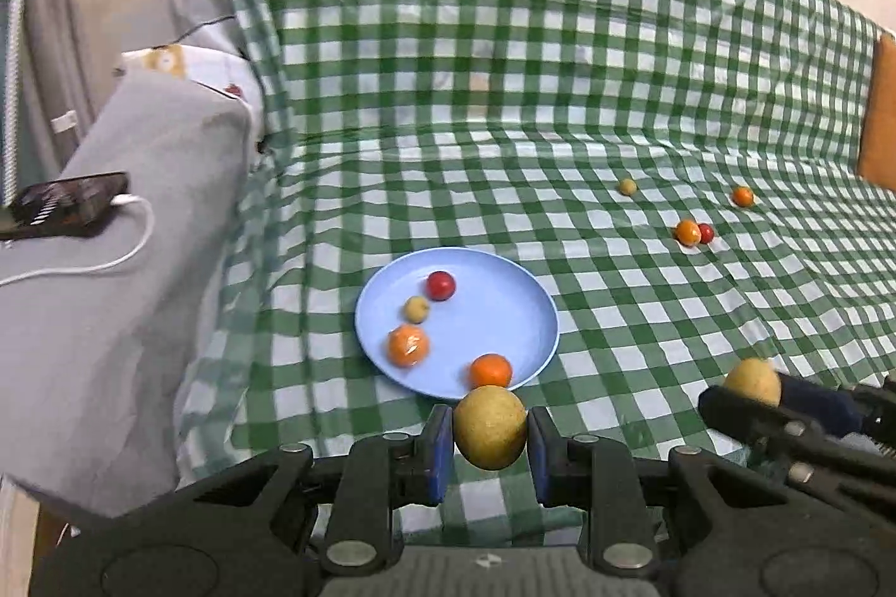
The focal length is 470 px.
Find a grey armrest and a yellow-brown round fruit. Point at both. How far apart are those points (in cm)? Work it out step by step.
Grey armrest: at (127, 234), depth ≈ 29.2 cm
Yellow-brown round fruit: at (490, 428), depth ≈ 13.0 cm
Difference across the image ≈ 30.8 cm
Depth difference = 29.2 − 13.0 = 16.2 cm
Straight-line distance = √(difference across the image² + depth difference²) = √(30.8² + 16.2²) = 34.8 cm
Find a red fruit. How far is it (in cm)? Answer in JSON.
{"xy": [440, 285], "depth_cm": 47.9}
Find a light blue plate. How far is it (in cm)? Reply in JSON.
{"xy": [505, 311], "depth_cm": 48.6}
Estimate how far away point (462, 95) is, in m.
0.727
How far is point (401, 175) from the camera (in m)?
0.644
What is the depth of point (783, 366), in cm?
46.7
